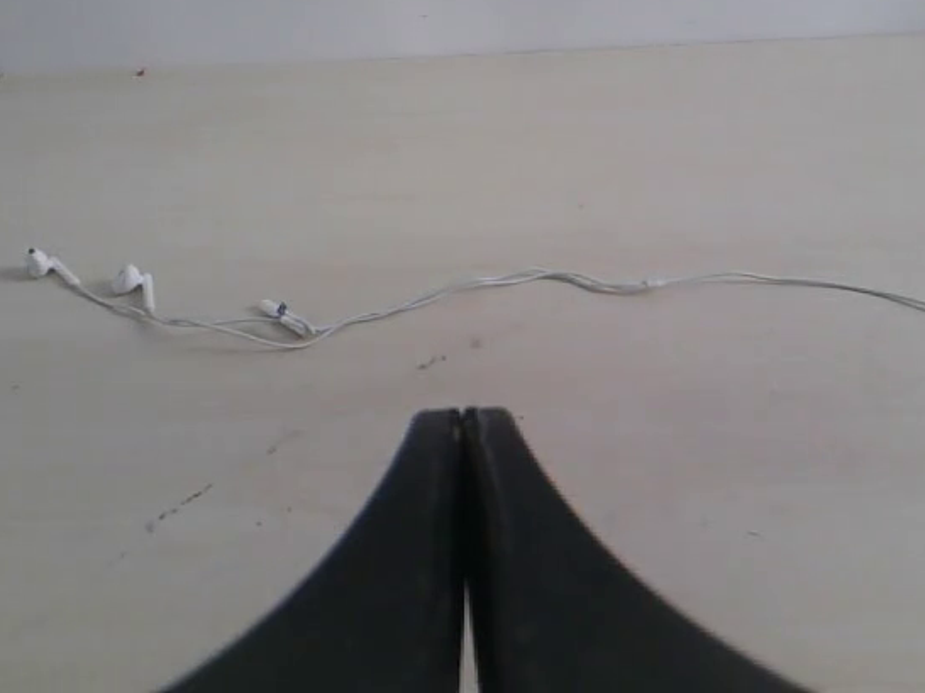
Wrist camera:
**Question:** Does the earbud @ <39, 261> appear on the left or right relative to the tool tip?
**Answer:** Left

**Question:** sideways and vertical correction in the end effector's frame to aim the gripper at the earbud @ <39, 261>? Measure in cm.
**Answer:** 23.2 cm left; 9.9 cm down

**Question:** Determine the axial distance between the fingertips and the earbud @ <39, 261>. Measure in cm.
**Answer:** Around 33.5 cm

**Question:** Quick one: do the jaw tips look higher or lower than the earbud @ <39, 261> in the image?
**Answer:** Lower

